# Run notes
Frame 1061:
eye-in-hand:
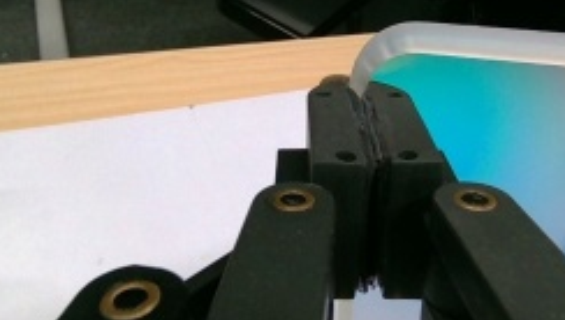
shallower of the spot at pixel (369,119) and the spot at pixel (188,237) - The spot at pixel (369,119).
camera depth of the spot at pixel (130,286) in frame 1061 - 0.06 meters.
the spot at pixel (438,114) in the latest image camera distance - 0.12 meters.
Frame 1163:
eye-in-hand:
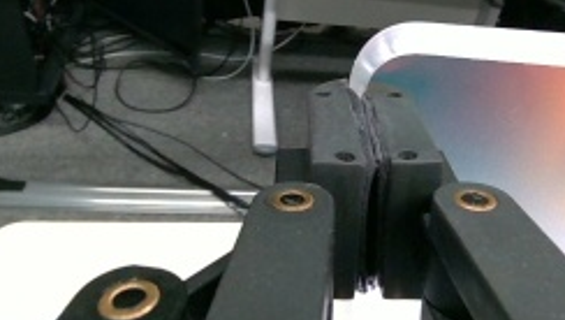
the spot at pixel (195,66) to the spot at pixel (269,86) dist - 0.25 meters.
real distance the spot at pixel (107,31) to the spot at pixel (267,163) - 0.86 meters.
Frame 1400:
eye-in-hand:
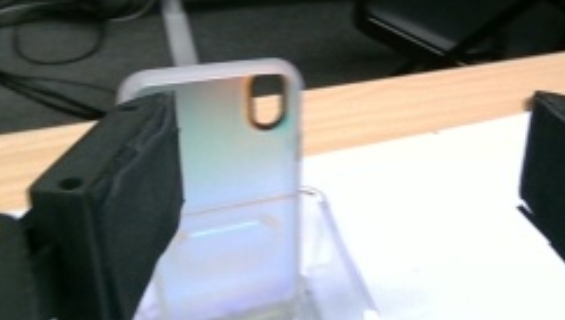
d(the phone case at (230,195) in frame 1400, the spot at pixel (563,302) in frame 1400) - 0.22 meters.
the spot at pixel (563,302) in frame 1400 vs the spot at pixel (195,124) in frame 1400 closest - The spot at pixel (195,124) in frame 1400.
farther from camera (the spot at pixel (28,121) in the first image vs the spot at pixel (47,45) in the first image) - The spot at pixel (47,45) in the first image.
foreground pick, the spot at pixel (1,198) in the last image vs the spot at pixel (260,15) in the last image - The spot at pixel (1,198) in the last image.
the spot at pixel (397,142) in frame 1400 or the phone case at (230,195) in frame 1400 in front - The phone case at (230,195) in frame 1400.
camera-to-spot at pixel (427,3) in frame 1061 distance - 1.00 meters.
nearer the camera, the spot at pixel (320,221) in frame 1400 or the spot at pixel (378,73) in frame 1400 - The spot at pixel (320,221) in frame 1400.
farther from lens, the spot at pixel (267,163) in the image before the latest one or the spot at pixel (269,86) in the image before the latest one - The spot at pixel (269,86) in the image before the latest one.
